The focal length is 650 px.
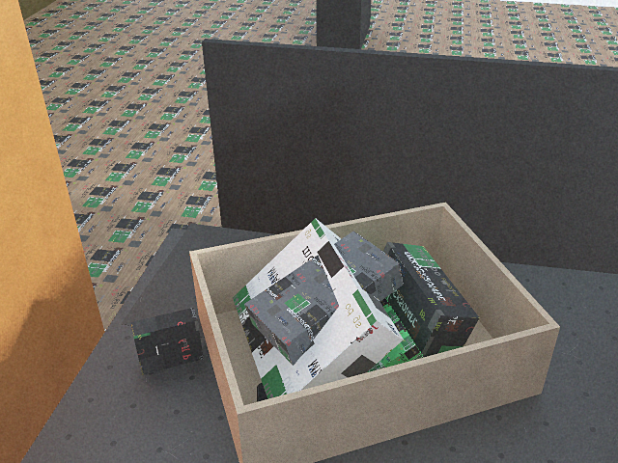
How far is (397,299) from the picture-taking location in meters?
0.89

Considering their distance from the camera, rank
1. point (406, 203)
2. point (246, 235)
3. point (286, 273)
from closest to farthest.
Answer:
point (286, 273) < point (246, 235) < point (406, 203)

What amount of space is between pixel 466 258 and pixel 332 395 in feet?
1.16

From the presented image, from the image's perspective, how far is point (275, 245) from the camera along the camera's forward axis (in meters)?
0.95

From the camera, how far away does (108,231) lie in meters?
2.42

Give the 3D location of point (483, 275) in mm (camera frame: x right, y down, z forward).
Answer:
(250, 63, 926)

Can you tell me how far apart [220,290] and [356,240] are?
0.22m

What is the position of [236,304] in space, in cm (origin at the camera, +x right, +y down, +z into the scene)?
(-10.4, 10.4, 93.8)

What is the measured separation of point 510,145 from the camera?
4.130 ft

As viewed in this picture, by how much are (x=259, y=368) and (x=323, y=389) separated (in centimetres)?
14.7

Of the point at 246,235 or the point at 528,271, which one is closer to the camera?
the point at 528,271

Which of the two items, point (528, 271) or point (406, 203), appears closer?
point (528, 271)

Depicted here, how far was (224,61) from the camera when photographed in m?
1.28

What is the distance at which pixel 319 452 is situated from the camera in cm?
76.7

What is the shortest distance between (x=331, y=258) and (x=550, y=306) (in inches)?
15.00

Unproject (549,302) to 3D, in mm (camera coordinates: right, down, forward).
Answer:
(375, 111, 1001)

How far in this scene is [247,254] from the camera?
0.94 m

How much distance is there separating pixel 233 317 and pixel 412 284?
282 millimetres

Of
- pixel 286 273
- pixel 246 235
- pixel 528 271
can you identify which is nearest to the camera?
pixel 286 273

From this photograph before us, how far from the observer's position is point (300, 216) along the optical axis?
4.765 ft

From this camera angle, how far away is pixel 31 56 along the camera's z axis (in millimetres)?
1048

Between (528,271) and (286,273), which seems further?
(528,271)

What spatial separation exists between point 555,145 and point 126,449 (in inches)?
36.61
